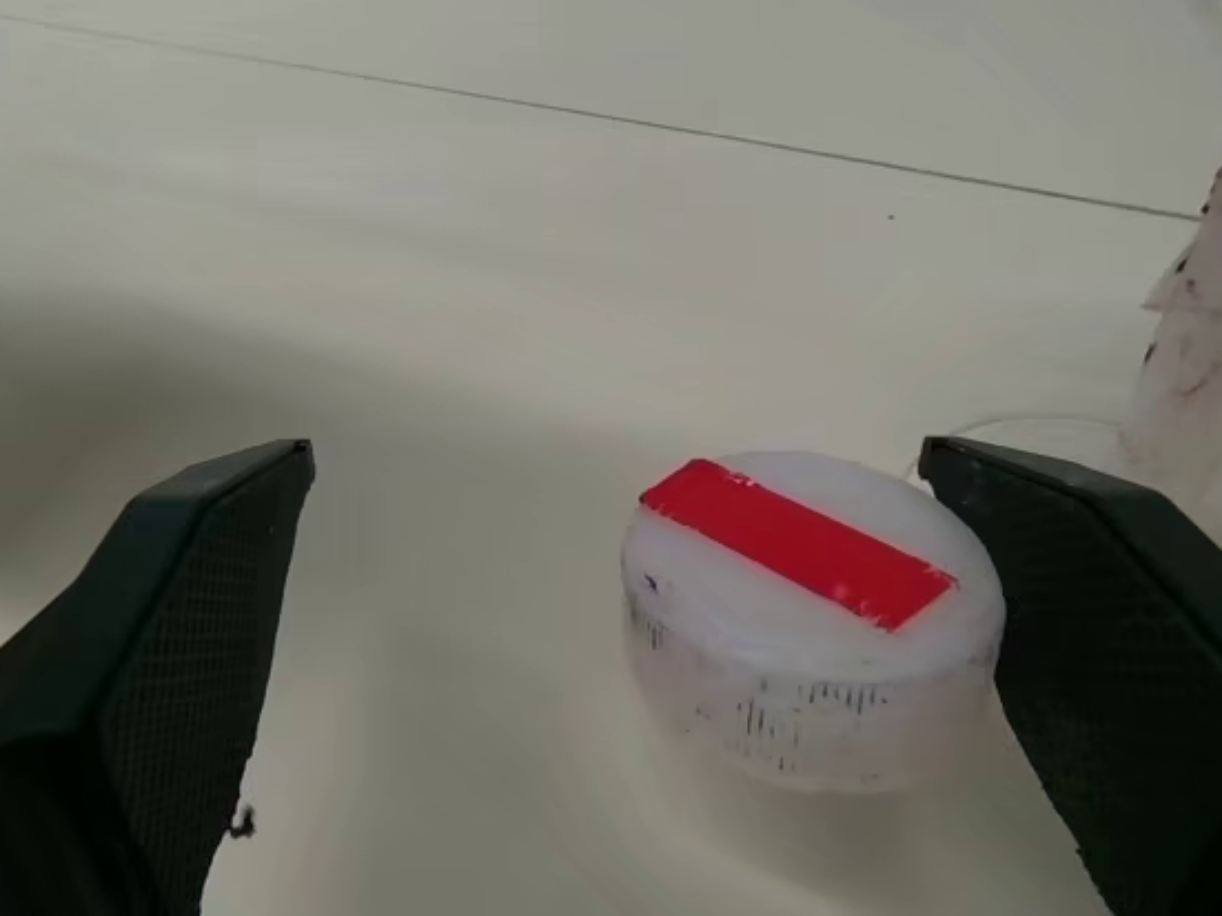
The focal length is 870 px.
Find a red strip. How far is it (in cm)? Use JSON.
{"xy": [879, 582], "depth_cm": 7.9}
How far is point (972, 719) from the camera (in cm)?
7.9
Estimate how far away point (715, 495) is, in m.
0.091
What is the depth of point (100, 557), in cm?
6.8
